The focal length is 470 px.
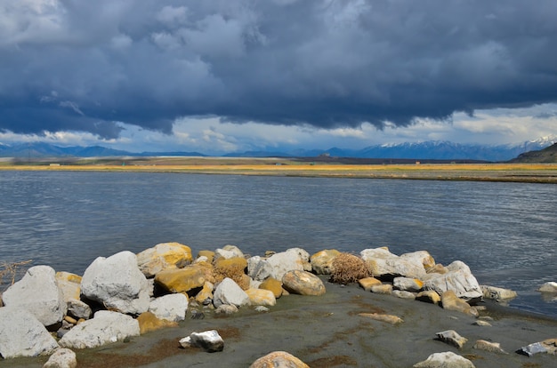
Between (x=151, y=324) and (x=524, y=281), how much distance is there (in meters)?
16.4

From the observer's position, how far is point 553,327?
15.0 m

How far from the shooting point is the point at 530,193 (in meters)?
75.5

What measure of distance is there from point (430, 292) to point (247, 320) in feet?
23.5

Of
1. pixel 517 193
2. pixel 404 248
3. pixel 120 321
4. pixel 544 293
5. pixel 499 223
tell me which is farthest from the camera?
pixel 517 193

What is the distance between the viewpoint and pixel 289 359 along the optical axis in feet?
33.8

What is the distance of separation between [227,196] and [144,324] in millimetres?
57179

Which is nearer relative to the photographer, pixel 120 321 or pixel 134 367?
pixel 134 367

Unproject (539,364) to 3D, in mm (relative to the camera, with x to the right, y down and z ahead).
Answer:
(6401, 4416, 11617)

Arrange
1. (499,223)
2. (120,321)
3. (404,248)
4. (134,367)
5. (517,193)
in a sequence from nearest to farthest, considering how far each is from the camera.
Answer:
(134,367) < (120,321) < (404,248) < (499,223) < (517,193)

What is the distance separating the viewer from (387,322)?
15.0 meters

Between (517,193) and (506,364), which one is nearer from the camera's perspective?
(506,364)

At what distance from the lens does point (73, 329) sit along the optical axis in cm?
1305

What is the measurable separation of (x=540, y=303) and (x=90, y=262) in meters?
21.2

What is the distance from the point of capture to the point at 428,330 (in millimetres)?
14305

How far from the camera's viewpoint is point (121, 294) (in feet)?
50.1

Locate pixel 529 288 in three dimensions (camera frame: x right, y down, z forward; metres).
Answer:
(10.61, 4.41, 20.00)

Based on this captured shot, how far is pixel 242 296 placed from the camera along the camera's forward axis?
16828 millimetres

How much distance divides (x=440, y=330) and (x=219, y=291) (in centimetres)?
749

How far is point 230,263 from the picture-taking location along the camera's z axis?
64.7 ft

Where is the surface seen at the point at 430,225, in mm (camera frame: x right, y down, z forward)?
(13113, 3576, 40969)

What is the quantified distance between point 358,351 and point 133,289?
7.43 metres

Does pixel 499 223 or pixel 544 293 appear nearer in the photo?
pixel 544 293
